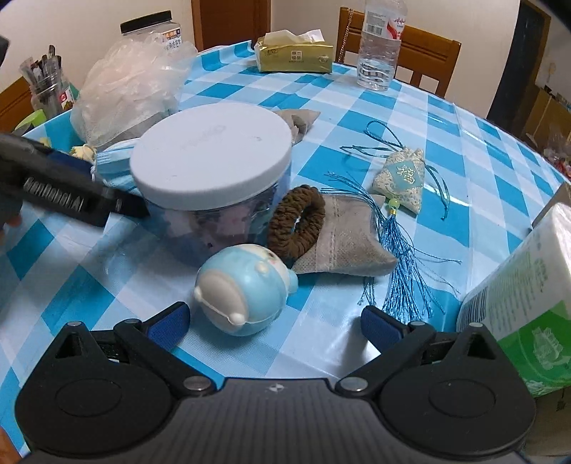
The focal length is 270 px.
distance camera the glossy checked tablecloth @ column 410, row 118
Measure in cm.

31.7 cm.

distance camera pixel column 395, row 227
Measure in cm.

19.0 cm.

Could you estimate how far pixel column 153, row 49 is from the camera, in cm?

21.5 cm.

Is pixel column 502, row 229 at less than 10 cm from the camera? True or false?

False.

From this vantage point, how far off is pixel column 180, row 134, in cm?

14.3 cm.

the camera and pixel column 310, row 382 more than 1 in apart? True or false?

True.

